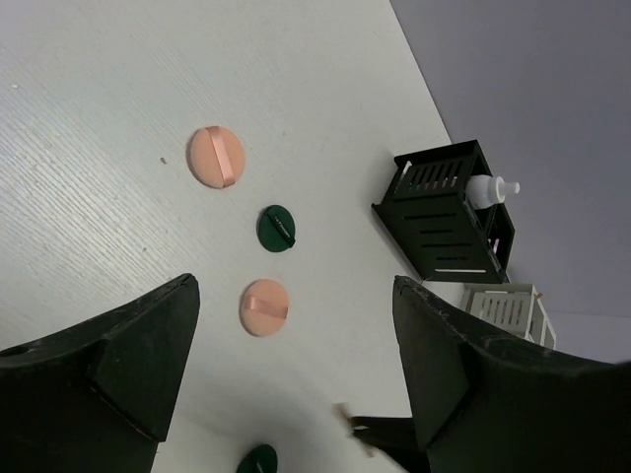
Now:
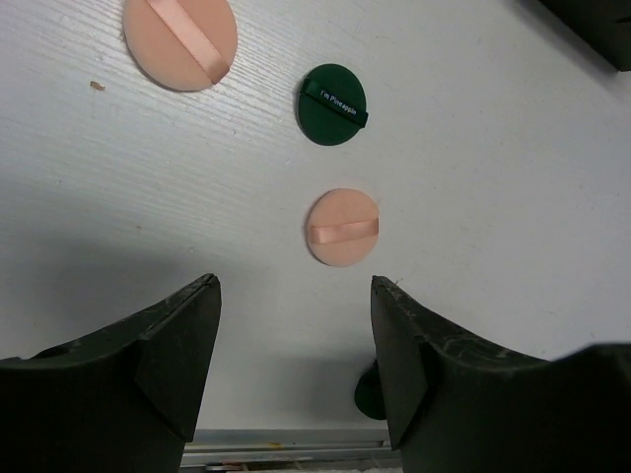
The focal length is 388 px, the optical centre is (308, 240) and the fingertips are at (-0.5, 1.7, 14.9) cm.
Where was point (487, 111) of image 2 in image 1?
[356, 271]
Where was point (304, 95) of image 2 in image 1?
[265, 214]
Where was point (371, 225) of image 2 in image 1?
[283, 309]
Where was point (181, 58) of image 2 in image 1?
[214, 167]
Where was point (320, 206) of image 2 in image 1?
[257, 284]
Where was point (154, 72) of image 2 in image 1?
[197, 167]
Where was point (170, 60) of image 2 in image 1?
[208, 166]
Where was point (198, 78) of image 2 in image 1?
[218, 181]
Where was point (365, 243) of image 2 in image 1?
[276, 323]
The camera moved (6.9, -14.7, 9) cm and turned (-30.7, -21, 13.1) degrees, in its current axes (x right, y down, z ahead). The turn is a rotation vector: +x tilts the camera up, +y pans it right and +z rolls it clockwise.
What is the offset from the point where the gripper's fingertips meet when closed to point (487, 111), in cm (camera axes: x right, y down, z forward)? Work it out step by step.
Same point in image 1: (356, 271)
Lens distortion: small
Without the rotation = (356, 271) rotated by (30.7, 21, -13.1) degrees = (514, 1)
Shift in y = 1 − 111 = -110 px
Pixels from centre = 1 − 240 = -239 px
Depth = (focal length × move down − pixels from centre × move ahead) ÷ shift = (388 × (-14.7) − (-239) × 9) ÷ (-110) = (-5703.6 − (-2151)) ÷ (-110) = -3552.6 ÷ (-110) = 32.3 cm
Right of the camera ≈ 15.1 cm
Down from the camera ≈ -10.8 cm
Offset = (right, down, depth) − fingertips = (15.1, -10.8, 32.3) − (-0.5, 1.7, 14.9) = (15.6, -12.5, 17.4) cm
Is that point where the fingertips would close? no
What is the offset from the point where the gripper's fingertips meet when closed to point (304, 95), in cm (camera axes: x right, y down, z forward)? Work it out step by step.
Same point in image 1: (265, 214)
Lens distortion: small
Without the rotation = (265, 214) rotated by (30.7, 21, -13.1) degrees = (384, -36)
Shift in y = -36 − 95 = -131 px
Pixels from centre = -36 − 240 = -276 px
Depth = (focal length × move down − pixels from centre × move ahead) ÷ shift = (388 × (-14.7) − (-276) × 9) ÷ (-131) = (-5703.6 − (-2484)) ÷ (-131) = -3219.6 ÷ (-131) = 24.6 cm
Right of the camera = (x − centre x) × depth ÷ focal length = (304 − 308) × 24.6 ÷ 388 = -0.3 cm
Down from the camera = (y − centre y) × depth ÷ focal length = (95 − 240) × 24.6 ÷ 388 = -9.2 cm
Offset = (right, down, depth) − fingertips = (-0.3, -9.2, 24.6) − (-0.5, 1.7, 14.9) = (0.2, -10.9, 9.7) cm
Is that point where the fingertips would close? no
